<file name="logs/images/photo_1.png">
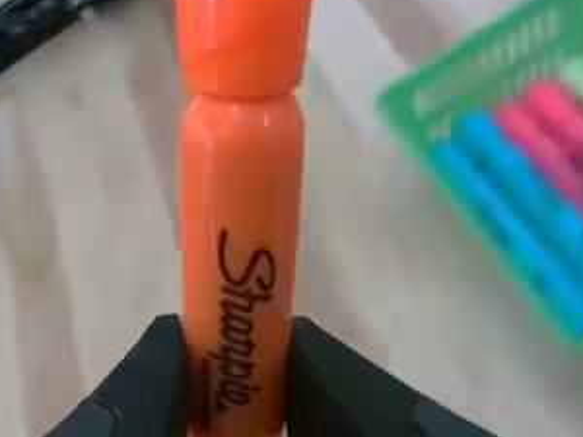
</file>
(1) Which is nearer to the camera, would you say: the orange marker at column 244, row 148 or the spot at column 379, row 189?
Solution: the orange marker at column 244, row 148
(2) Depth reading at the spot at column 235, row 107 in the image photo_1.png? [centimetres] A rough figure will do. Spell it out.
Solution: eight centimetres
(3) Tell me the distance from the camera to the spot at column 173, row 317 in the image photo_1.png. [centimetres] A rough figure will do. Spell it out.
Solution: ten centimetres
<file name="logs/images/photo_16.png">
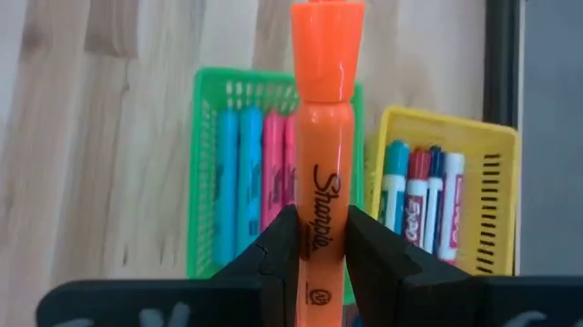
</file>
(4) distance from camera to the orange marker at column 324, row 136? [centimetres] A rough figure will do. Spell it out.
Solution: eight centimetres
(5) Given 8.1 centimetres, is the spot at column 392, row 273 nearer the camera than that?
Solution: yes
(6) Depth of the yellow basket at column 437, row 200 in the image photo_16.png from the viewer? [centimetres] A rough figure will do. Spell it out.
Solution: twenty-five centimetres
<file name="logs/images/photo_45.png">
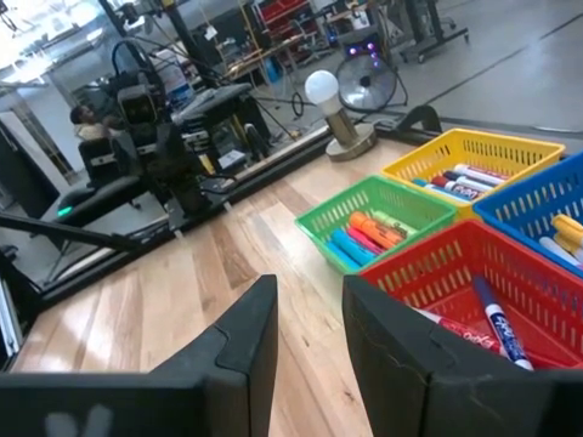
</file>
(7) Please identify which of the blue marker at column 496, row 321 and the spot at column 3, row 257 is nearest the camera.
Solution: the blue marker at column 496, row 321
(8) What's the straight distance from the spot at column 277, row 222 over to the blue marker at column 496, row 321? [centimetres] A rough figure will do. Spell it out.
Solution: thirty-eight centimetres
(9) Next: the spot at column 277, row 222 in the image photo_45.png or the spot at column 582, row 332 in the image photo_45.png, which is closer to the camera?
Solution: the spot at column 582, row 332 in the image photo_45.png
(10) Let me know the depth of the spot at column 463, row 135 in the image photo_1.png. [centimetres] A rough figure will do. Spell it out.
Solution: thirty-five centimetres
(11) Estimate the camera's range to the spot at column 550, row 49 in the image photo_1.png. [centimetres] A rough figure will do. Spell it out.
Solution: thirty-four centimetres
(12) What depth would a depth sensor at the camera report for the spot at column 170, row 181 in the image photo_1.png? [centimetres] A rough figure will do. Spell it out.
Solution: forty-three centimetres
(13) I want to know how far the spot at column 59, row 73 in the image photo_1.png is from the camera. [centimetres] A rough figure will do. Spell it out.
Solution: fifty-four centimetres
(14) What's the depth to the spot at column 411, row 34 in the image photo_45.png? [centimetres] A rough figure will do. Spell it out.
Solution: four hundred fifty-three centimetres
